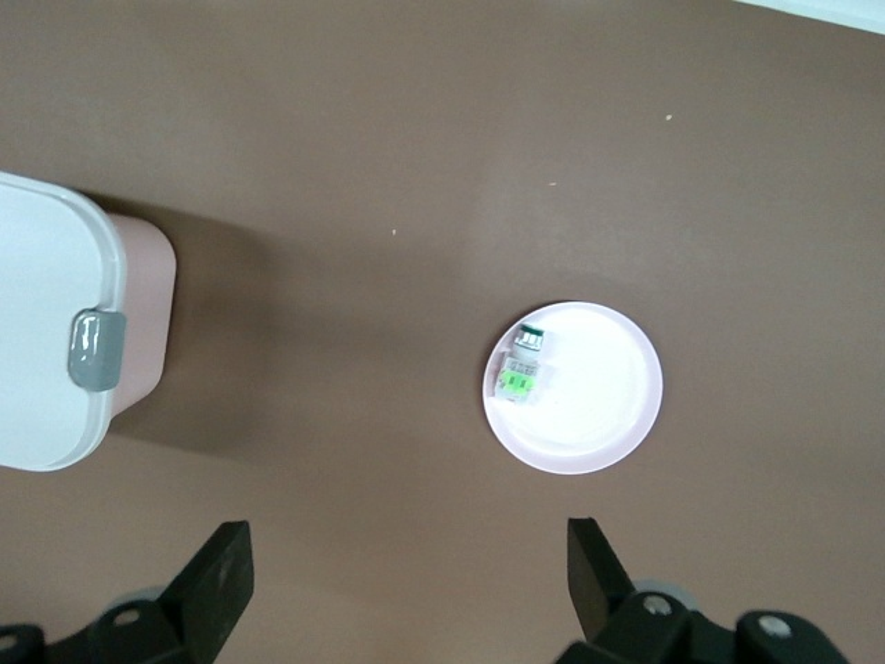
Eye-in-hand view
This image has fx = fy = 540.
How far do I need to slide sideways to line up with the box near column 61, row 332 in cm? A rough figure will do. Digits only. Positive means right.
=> -29
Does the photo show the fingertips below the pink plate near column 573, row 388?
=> yes
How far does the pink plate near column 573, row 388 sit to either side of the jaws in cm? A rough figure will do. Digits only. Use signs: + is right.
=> 15
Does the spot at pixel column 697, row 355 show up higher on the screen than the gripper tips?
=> yes
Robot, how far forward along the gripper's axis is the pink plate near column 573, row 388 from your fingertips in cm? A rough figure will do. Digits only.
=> 40
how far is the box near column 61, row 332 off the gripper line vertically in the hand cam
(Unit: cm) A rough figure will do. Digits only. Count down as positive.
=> -3
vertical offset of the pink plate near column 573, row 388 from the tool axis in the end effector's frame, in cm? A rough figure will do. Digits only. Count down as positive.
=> 4
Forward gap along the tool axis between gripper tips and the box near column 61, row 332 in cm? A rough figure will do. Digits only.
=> 27
